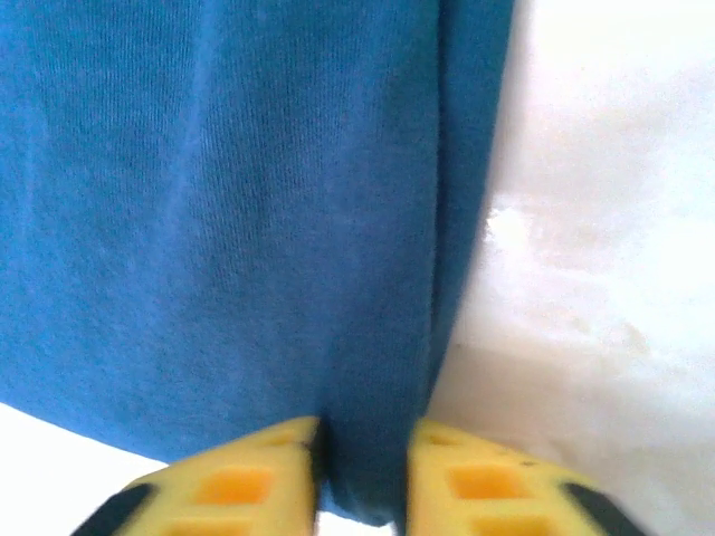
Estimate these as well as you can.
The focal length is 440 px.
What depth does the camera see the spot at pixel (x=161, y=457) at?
10.9cm
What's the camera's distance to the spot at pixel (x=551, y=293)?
8.0cm
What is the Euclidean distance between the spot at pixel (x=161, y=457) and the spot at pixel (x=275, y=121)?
8.6cm
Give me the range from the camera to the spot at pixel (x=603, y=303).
7.7cm
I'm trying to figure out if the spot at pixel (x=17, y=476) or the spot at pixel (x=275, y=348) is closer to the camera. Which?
the spot at pixel (x=275, y=348)
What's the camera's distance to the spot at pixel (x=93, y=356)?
11.1cm
